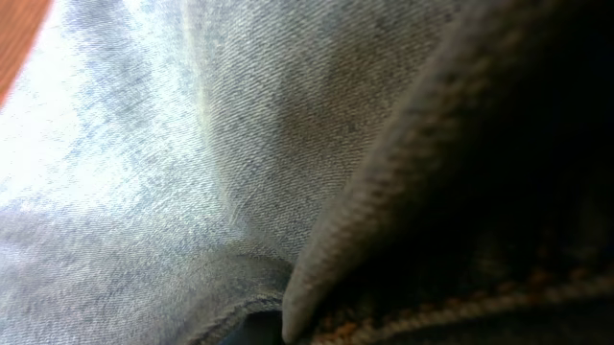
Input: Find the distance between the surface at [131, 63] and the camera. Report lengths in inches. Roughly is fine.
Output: Approximately 6 in.
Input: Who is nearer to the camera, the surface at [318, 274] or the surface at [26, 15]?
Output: The surface at [318, 274].
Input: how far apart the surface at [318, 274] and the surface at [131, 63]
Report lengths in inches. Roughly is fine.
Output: Approximately 6 in.
